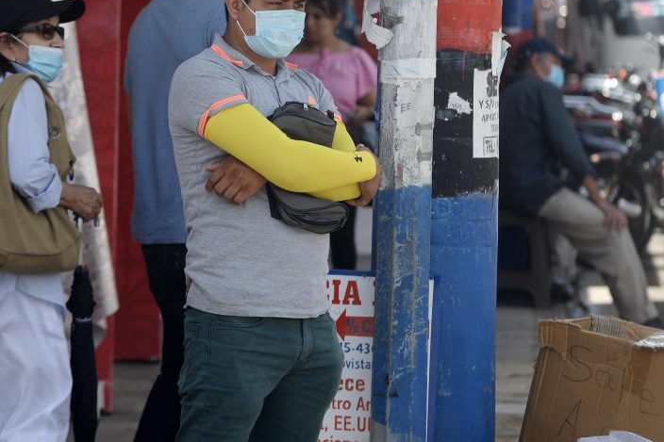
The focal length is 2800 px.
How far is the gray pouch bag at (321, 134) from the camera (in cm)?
683.2
